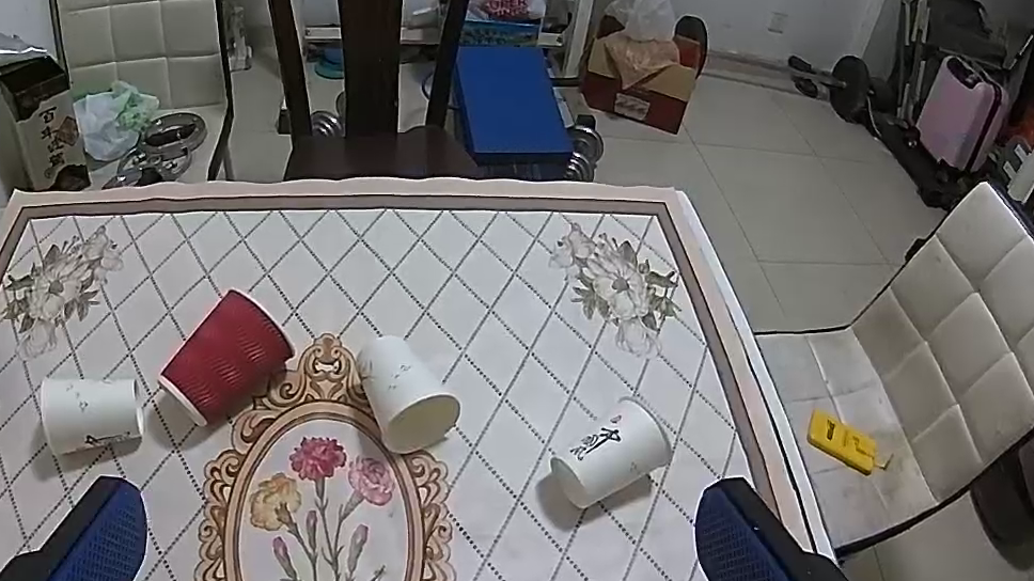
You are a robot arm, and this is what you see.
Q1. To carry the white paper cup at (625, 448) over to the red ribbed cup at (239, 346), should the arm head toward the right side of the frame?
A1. no

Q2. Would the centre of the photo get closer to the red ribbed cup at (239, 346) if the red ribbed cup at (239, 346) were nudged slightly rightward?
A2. yes

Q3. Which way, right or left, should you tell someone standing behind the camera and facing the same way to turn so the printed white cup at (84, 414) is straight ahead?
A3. left

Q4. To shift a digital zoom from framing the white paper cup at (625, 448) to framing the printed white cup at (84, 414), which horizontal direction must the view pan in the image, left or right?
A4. left

